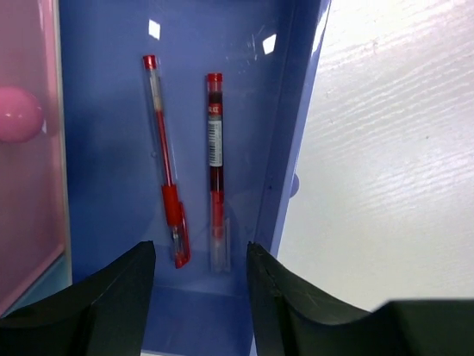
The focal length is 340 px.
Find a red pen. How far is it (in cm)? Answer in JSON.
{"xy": [173, 207], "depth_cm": 24.0}
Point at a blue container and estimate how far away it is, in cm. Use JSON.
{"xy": [262, 42], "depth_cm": 20.5}
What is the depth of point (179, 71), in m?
0.215
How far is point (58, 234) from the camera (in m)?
0.166
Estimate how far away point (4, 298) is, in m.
0.132
